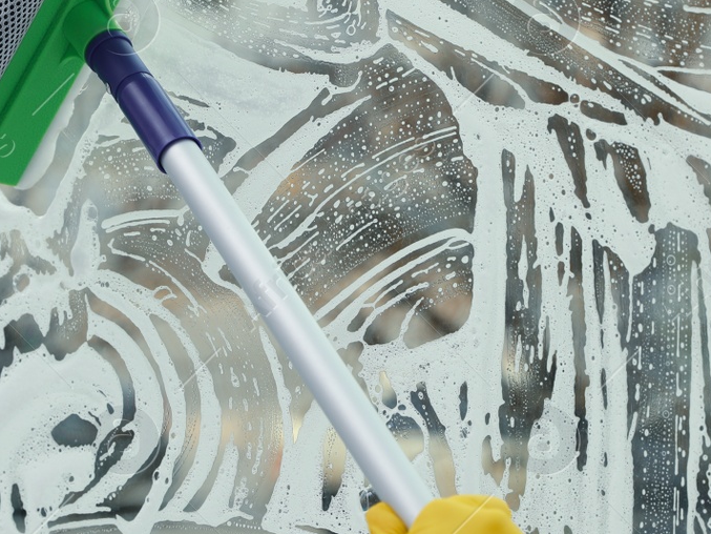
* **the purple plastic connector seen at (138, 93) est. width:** 0.024 meters
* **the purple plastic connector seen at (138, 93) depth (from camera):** 0.644 meters
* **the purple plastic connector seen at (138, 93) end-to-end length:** 0.066 meters
